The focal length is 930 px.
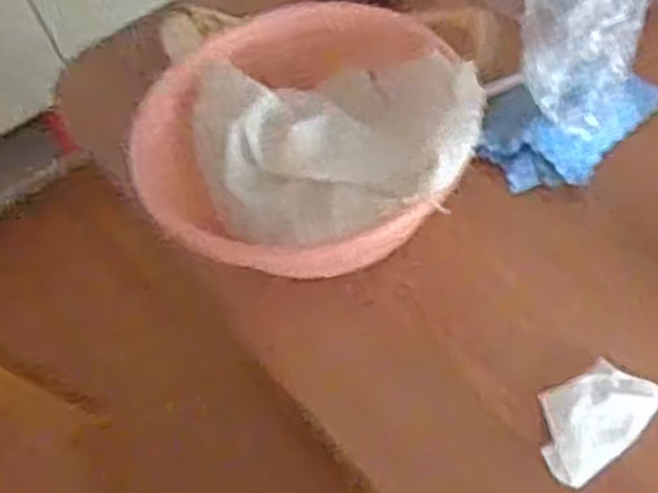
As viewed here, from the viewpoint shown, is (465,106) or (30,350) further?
(30,350)

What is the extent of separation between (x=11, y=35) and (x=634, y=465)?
4.019 ft

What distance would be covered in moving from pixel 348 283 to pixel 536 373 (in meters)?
0.142

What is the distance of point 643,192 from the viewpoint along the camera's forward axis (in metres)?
0.652

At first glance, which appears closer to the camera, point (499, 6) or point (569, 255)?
point (569, 255)

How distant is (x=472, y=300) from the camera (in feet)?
2.092

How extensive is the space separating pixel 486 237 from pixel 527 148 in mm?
73

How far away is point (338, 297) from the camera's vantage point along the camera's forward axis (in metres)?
0.640

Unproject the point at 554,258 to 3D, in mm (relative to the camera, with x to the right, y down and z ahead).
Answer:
(160, 9, 645)

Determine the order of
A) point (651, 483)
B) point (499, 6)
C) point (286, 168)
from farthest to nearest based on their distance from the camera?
point (499, 6) → point (286, 168) → point (651, 483)

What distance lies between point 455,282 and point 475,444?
119 millimetres

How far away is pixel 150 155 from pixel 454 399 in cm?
26.2

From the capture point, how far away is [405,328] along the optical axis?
2.065ft

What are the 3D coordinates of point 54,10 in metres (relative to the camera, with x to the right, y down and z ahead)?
(-0.409, -0.357, 1.455)

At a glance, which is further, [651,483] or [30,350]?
[30,350]

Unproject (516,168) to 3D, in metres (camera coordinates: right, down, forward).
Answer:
(0.139, -0.058, 0.672)

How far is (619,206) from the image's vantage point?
65.2cm

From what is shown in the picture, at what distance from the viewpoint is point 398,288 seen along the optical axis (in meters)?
0.644

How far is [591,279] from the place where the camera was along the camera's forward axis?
2.070ft

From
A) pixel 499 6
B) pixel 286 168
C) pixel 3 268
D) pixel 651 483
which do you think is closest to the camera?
pixel 651 483

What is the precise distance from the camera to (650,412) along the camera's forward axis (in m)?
0.557

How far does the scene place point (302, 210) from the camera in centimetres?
62.6

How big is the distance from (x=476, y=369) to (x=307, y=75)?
0.862ft
